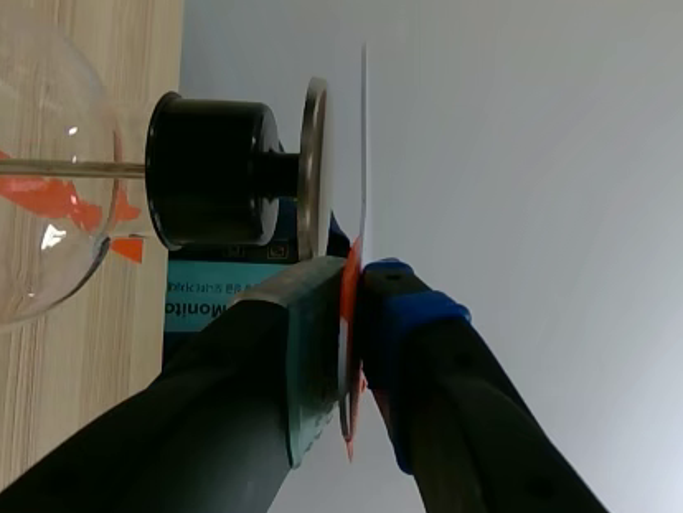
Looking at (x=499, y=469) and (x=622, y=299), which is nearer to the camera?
(x=499, y=469)

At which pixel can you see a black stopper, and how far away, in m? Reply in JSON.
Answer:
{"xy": [211, 172], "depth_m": 0.155}

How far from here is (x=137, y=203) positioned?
0.547ft

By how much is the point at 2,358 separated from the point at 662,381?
127.5 cm

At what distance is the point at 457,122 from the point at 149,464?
0.997 metres

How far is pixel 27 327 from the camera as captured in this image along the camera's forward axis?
336 millimetres

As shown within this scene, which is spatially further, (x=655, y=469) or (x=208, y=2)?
(x=655, y=469)

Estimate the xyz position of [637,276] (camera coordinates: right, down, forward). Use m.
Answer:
(0.545, 0.036, 1.135)

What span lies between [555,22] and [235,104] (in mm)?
891

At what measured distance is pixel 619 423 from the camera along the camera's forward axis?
1.341m

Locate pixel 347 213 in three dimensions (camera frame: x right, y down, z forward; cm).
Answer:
(1.2, -7.3, 111.1)

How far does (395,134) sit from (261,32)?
25.2cm

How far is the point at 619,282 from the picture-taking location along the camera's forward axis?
1.147 m

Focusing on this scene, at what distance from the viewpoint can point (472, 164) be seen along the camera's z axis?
3.449 feet

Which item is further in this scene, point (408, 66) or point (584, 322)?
point (584, 322)

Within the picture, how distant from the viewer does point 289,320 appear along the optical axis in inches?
3.97

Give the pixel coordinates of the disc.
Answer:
(365, 122)

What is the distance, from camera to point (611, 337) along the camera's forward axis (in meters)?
1.216

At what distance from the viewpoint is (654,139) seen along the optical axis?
3.292ft

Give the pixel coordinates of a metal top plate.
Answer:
(315, 155)
